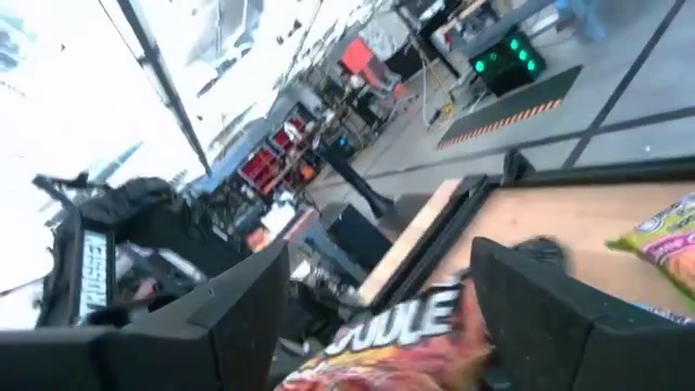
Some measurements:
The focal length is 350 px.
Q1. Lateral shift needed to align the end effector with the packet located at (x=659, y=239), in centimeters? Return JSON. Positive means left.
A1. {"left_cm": -25.4}

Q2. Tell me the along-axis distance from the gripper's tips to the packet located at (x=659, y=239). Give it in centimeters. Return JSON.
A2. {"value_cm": 16.7}

